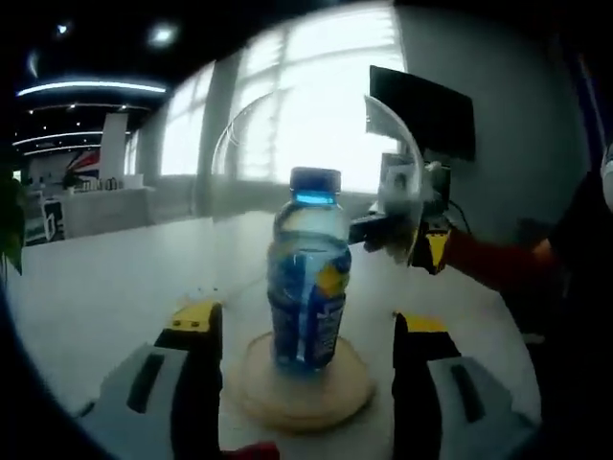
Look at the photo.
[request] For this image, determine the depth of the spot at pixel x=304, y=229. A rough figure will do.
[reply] 14cm
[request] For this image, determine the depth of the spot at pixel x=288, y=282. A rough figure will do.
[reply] 14cm
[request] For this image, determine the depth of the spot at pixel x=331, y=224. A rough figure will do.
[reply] 14cm
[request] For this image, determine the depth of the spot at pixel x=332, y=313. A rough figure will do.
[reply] 15cm
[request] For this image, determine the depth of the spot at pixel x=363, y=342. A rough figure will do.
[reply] 26cm
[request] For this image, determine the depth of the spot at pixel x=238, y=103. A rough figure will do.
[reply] 188cm
